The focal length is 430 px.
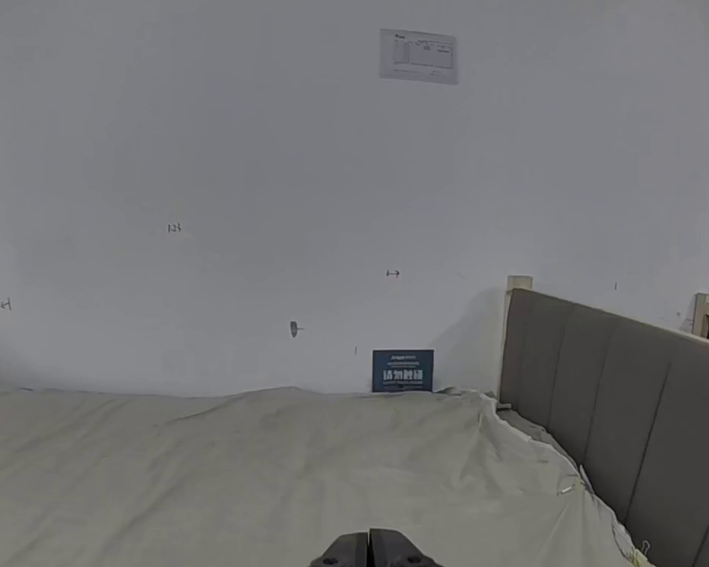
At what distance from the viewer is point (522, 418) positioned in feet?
2.999

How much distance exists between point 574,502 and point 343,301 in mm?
791

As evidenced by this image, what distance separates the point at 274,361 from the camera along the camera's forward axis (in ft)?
3.857

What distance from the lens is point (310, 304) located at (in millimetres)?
1170

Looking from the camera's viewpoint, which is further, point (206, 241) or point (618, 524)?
point (206, 241)

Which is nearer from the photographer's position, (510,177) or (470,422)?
(470,422)

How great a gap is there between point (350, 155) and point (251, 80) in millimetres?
357

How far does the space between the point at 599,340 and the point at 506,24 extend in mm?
1025

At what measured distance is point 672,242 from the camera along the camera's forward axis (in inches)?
48.14

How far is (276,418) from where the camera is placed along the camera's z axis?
93.6 cm

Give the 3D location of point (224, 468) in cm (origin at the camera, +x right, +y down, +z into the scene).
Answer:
(-24.1, 32.7, 69.8)

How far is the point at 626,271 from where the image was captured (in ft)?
4.006

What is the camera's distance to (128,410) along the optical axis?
95.0 cm

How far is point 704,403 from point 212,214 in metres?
1.152

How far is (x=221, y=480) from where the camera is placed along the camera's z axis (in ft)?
2.162

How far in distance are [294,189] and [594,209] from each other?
90.8cm

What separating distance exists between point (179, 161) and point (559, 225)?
43.94 inches

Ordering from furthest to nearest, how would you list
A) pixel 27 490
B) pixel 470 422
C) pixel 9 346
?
1. pixel 9 346
2. pixel 470 422
3. pixel 27 490

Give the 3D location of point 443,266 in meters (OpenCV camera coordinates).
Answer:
(0.249, -0.051, 1.184)

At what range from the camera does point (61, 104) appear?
1.066m

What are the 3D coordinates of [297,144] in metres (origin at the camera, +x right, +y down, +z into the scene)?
(-0.155, -0.382, 1.131)

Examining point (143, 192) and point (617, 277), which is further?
point (617, 277)

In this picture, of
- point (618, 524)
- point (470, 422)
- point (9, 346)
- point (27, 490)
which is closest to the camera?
point (618, 524)
